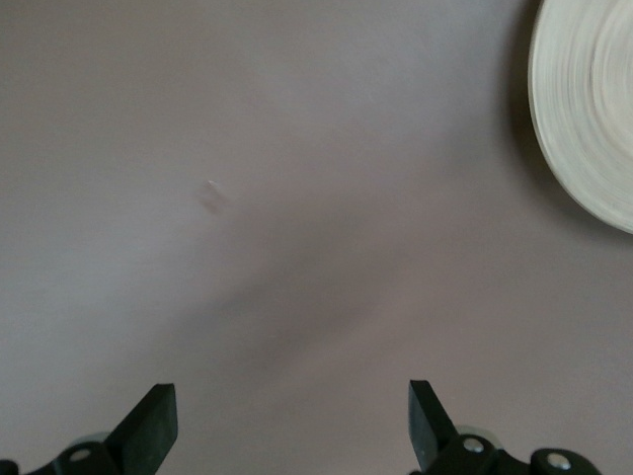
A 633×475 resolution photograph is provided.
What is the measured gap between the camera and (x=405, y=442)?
0.438 meters

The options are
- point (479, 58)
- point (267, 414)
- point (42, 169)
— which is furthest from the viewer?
point (267, 414)

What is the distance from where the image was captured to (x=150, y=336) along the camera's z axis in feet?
1.383

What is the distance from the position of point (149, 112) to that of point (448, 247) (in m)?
0.312

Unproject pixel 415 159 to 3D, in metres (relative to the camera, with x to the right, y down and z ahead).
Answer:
(0.092, -0.072, 0.364)

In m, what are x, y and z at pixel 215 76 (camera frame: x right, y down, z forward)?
(-0.092, -0.146, 0.356)

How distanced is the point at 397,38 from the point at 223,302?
0.983 feet

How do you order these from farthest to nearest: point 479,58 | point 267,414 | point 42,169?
point 267,414, point 42,169, point 479,58

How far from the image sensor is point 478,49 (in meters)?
0.339

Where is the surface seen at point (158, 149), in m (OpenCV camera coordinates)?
(-0.150, -0.084, 0.374)

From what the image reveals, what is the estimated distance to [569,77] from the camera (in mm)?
319

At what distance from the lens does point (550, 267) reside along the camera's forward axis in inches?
15.01

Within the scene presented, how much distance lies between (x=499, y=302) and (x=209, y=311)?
0.978 feet

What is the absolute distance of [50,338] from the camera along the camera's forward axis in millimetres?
430

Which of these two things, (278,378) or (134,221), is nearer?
(134,221)

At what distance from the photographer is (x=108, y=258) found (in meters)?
0.403

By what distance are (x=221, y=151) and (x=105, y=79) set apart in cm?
12.3

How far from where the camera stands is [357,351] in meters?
0.413

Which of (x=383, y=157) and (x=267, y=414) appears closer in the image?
(x=383, y=157)

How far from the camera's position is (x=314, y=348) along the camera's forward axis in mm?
415

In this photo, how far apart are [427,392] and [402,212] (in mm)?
256

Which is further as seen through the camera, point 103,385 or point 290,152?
point 103,385

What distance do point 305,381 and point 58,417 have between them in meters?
0.297
